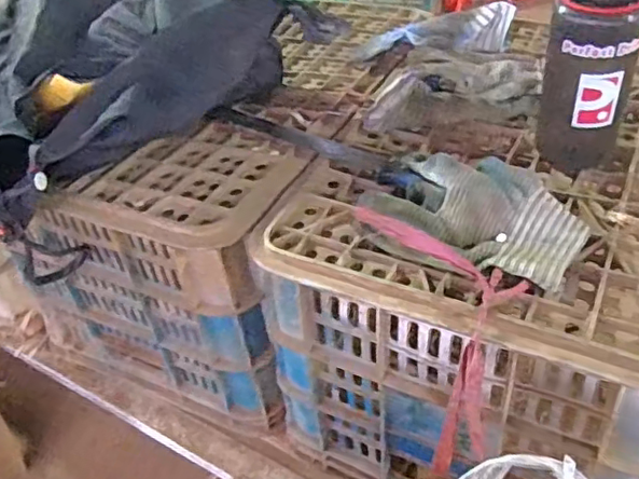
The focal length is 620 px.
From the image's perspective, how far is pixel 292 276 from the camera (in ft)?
1.546

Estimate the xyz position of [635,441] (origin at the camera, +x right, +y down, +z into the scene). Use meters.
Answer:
(0.207, 0.132, 0.407)

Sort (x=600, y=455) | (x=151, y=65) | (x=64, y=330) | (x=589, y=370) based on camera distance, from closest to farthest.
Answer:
1. (x=589, y=370)
2. (x=600, y=455)
3. (x=151, y=65)
4. (x=64, y=330)

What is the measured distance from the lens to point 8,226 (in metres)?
0.547

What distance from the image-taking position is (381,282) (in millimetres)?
449

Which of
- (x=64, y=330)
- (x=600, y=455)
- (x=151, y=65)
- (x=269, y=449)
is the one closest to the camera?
(x=600, y=455)

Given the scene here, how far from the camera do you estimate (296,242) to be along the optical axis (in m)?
0.491

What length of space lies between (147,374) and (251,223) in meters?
0.298

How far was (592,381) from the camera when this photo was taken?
1.327 ft

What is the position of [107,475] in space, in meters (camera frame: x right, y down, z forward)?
(-0.325, 0.361, 0.967)

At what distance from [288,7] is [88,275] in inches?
13.19

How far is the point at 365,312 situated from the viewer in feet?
1.541

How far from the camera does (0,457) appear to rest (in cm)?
95.3

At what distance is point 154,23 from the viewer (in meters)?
0.602

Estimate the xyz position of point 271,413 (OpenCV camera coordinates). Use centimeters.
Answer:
(-5.1, 18.4, 66.4)

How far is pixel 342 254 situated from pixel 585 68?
23.1 centimetres

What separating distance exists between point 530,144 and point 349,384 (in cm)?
27.3

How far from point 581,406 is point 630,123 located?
310mm

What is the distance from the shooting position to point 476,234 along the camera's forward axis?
464 mm

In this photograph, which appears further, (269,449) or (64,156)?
(269,449)

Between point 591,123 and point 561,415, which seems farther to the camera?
point 591,123

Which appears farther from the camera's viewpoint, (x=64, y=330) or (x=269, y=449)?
(x=64, y=330)

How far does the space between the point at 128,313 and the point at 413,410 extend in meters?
0.322
